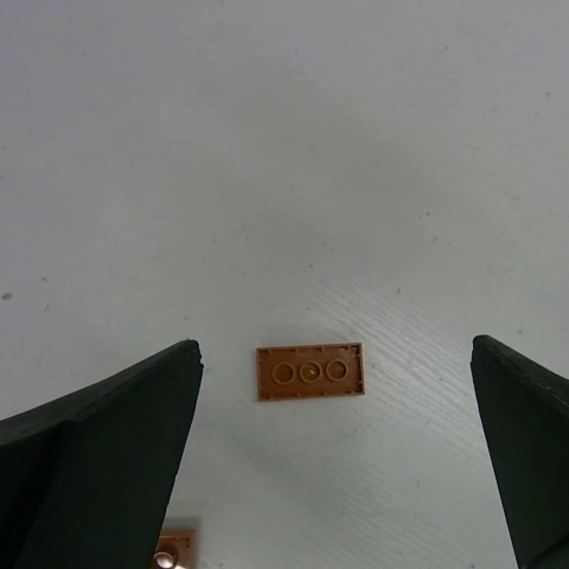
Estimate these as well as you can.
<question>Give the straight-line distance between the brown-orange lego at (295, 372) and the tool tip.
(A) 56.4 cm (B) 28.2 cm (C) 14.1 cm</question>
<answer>C</answer>
